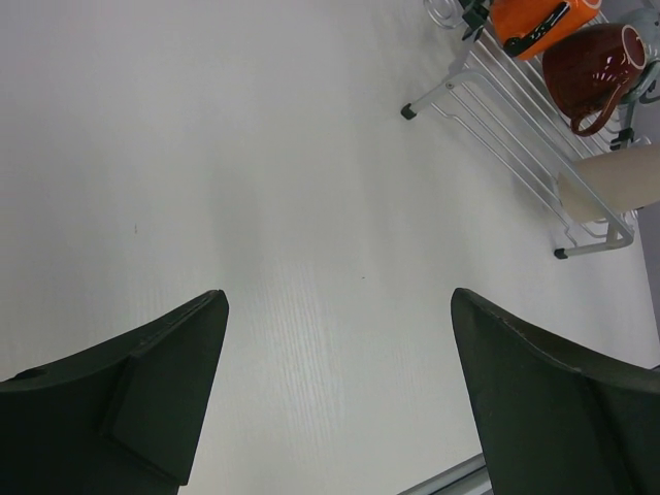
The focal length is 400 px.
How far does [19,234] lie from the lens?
0.268m

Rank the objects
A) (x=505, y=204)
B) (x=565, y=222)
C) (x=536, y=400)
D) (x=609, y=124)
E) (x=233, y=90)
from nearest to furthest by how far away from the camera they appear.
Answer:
1. (x=536, y=400)
2. (x=233, y=90)
3. (x=505, y=204)
4. (x=565, y=222)
5. (x=609, y=124)

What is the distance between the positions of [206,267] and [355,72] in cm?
25.3

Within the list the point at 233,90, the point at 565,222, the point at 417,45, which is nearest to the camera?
the point at 233,90

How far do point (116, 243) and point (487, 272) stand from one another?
1.275ft

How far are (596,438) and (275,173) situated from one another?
0.328 m

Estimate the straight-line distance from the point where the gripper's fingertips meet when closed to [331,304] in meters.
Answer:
0.227

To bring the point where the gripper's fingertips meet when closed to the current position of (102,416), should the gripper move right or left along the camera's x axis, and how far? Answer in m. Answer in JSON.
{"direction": "left", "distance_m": 0.044}

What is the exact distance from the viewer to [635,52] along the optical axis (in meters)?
0.471

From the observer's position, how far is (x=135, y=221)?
0.993 feet

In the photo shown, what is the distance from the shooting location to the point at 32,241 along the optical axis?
0.271 m

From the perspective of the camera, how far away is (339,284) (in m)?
0.380

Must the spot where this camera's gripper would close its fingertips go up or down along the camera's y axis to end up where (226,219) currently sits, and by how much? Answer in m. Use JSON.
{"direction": "up", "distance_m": 0.043}

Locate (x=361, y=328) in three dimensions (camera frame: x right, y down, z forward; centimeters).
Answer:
(2.5, 7.7, 38.6)

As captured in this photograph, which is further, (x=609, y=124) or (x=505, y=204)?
(x=609, y=124)

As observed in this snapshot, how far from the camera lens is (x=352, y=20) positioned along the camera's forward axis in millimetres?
424

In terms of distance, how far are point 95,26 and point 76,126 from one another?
82mm

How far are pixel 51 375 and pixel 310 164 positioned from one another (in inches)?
12.80

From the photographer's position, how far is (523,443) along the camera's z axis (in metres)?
0.090

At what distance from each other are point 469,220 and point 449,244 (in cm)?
4.7

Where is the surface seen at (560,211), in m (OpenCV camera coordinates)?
(0.316, -0.051, 0.562)

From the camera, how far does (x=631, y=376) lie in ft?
0.227

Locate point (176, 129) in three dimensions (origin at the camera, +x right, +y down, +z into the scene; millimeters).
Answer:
(-129, -96, 325)

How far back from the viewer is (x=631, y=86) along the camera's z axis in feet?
1.605

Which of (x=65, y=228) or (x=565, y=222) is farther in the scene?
(x=565, y=222)

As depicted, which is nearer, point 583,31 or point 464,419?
point 464,419

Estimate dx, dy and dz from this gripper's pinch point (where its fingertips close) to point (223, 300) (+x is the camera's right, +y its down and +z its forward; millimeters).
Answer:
(-43, 0, 0)
